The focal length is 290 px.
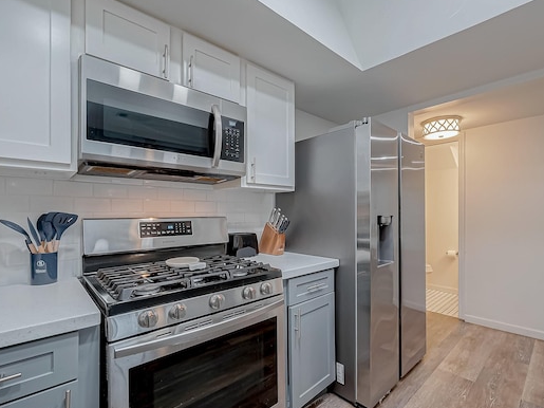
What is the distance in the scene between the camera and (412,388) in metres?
1.96

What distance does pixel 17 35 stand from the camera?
1.19 meters

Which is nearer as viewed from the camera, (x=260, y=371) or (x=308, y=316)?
(x=260, y=371)

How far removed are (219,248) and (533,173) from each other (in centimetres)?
311

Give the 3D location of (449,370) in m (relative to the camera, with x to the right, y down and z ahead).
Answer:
(1.39, 1.30, 2.16)

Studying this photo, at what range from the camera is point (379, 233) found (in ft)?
6.54

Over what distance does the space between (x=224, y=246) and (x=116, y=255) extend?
67 cm

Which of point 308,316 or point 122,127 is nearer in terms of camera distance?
point 122,127

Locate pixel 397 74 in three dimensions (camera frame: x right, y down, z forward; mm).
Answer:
(905, -924, 2043)

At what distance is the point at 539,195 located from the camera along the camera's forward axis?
270cm

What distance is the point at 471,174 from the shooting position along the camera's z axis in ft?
10.2

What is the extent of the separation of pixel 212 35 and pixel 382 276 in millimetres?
1799

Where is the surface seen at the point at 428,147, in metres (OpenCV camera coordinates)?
(2.22, -0.80, 3.99)

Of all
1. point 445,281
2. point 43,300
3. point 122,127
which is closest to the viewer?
point 43,300

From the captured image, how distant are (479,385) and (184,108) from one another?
267 cm

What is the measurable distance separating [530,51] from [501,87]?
0.43 m

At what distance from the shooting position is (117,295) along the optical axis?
1082 mm

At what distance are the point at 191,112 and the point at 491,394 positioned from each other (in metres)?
2.62

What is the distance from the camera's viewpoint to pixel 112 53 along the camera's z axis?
1.40 m

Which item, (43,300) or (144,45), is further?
(144,45)

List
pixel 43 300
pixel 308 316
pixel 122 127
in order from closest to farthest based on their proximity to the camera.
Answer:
pixel 43 300
pixel 122 127
pixel 308 316

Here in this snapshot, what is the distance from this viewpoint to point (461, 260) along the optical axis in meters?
3.20

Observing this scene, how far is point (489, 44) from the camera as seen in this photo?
5.38 feet
